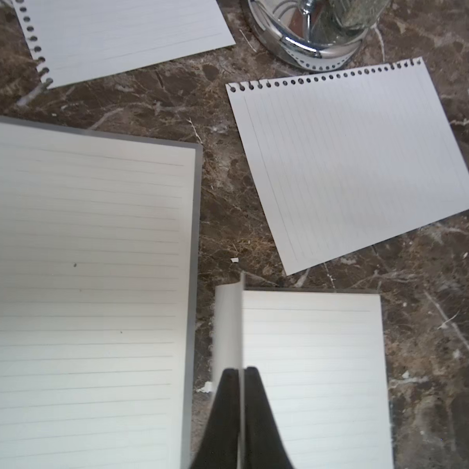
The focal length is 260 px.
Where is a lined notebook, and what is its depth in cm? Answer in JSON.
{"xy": [88, 40], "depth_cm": 23.2}
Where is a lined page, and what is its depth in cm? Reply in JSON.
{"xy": [312, 336], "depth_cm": 22.1}
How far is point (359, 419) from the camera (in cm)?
21.7
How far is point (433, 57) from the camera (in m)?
0.324
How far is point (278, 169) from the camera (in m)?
0.248
